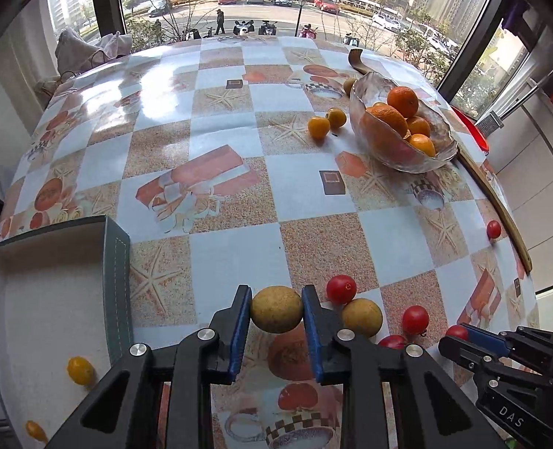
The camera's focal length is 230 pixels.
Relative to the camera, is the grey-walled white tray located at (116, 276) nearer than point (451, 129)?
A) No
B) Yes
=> B
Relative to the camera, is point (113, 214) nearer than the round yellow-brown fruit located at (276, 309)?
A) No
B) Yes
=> A
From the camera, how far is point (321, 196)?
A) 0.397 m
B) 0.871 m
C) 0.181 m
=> C
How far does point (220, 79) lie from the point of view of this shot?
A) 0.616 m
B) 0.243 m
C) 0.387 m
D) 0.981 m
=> B
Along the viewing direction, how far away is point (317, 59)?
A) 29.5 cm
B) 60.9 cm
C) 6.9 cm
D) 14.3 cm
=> A
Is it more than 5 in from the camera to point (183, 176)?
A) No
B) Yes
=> B
